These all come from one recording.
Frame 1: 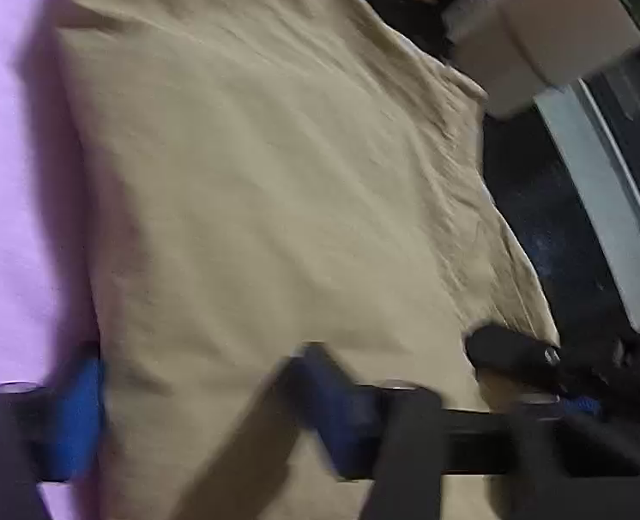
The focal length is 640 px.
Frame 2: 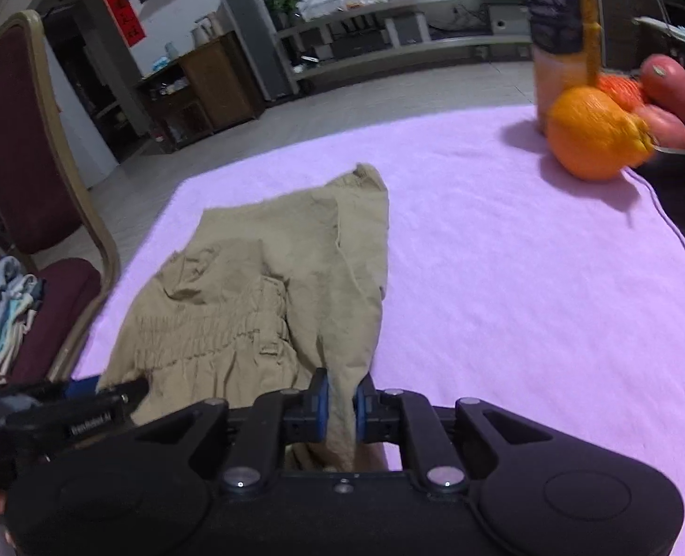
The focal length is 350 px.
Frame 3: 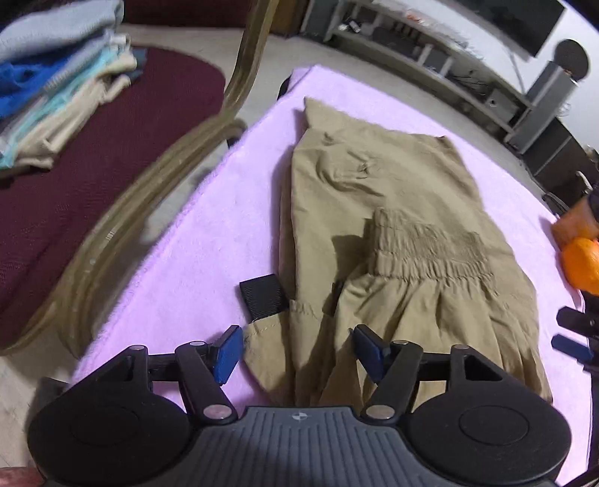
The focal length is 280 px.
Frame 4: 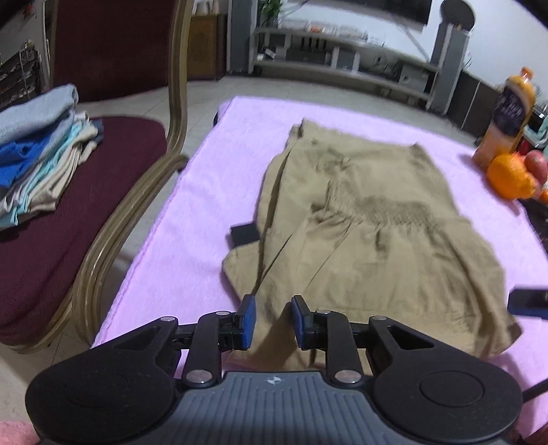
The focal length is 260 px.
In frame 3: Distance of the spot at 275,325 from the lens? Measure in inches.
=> 6.6
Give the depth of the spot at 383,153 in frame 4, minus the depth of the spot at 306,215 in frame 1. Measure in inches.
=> 7.5
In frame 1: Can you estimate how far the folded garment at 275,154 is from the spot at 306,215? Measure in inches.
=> 0.7
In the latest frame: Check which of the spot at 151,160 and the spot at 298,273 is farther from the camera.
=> spot at 151,160
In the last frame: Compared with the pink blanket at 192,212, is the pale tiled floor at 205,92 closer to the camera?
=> Nope.
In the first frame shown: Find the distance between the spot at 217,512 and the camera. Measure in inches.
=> 5.2
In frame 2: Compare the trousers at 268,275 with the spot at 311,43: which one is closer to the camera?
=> trousers at 268,275
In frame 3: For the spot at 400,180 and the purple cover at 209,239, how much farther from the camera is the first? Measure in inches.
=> 2.9
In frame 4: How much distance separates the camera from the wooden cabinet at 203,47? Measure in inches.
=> 62.0
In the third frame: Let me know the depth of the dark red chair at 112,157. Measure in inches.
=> 6.1
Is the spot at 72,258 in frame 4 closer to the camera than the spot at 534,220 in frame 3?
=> Yep.
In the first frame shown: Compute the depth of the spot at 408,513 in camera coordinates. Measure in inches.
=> 2.9
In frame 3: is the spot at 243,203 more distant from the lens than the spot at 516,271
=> Nope.
